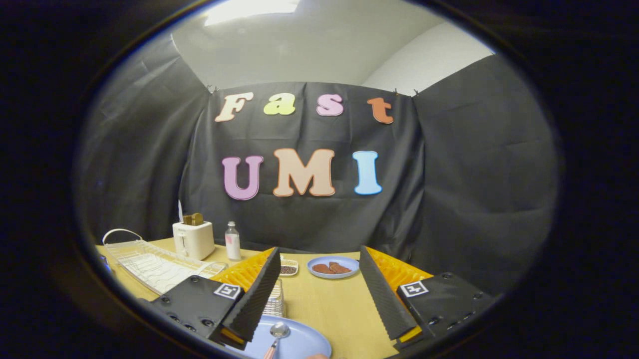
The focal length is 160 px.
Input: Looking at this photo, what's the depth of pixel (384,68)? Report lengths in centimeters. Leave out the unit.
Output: 157
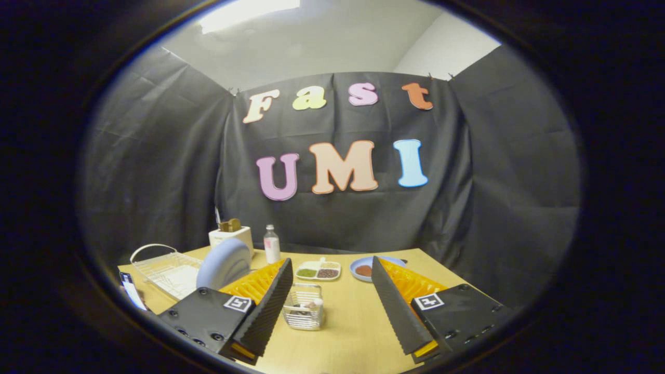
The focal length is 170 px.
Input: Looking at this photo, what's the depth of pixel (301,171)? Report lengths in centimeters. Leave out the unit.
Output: 101
